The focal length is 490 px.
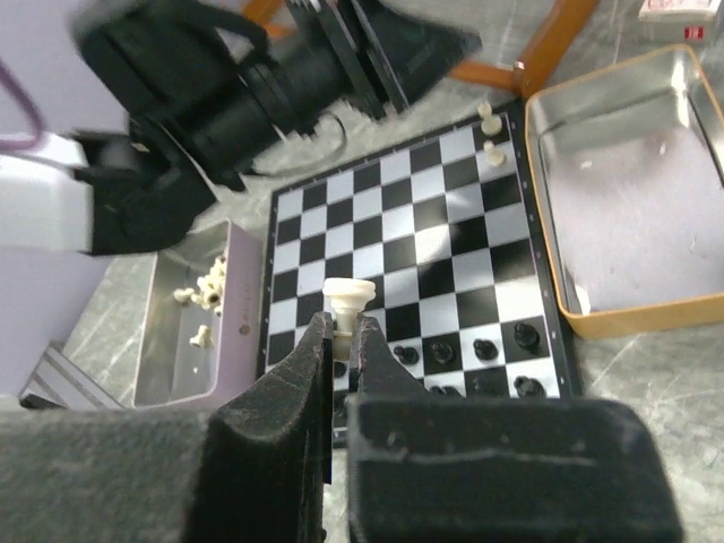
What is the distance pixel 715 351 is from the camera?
0.986 feet

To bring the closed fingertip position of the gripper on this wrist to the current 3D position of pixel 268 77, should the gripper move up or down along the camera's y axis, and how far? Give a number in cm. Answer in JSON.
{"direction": "up", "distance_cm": 13.9}

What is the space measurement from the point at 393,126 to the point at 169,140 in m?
0.28

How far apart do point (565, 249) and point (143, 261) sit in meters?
0.54

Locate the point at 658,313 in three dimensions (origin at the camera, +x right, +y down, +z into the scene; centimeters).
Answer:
(18.2, 2.6, 29.6)

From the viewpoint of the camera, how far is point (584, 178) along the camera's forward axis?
1.268ft

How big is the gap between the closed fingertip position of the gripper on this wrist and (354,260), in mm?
308

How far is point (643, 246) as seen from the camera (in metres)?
0.34

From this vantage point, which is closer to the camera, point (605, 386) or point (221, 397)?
point (605, 386)

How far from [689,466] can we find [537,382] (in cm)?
9.6

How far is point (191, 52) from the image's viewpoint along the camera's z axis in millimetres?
277

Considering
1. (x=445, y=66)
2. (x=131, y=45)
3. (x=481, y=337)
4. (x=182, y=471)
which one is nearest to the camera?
(x=182, y=471)

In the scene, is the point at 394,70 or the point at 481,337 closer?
the point at 394,70

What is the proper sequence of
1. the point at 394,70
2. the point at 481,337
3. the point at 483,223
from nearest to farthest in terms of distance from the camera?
the point at 394,70
the point at 481,337
the point at 483,223

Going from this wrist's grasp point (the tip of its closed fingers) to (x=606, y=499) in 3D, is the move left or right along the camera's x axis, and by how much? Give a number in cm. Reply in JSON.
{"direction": "right", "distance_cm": 1.8}

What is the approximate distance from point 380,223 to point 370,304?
80mm

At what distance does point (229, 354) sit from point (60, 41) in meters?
0.47

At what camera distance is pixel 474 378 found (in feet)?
1.17

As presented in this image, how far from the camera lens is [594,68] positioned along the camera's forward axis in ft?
1.39

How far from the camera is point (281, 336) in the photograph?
1.531 ft

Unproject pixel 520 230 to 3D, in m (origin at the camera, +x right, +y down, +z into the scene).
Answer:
(0.125, -0.033, 0.383)

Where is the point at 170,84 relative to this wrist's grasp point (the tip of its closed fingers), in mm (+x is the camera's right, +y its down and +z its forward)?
(-106, -125, 131)

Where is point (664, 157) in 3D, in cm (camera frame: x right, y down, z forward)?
(22.6, -8.5, 36.0)

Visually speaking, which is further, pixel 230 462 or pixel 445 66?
pixel 445 66

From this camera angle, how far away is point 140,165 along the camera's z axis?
0.30 m

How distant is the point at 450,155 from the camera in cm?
44.6

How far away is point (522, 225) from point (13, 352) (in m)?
0.68
